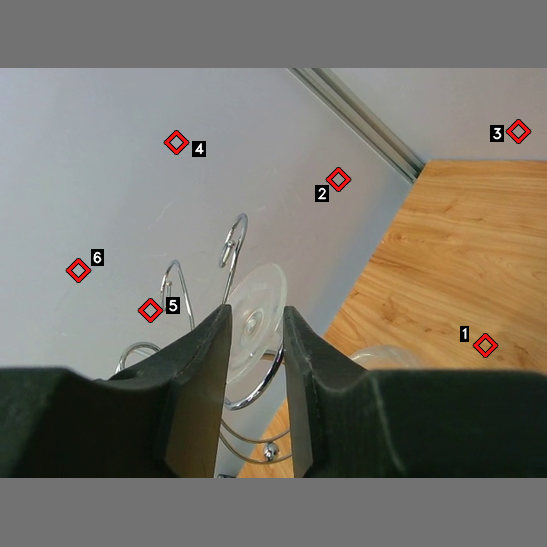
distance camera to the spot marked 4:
47.8 cm
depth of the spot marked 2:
59.8 cm
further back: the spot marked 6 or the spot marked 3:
the spot marked 6
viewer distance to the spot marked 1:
39.3 cm
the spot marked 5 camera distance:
53.4 cm
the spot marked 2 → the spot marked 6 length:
44.9 cm
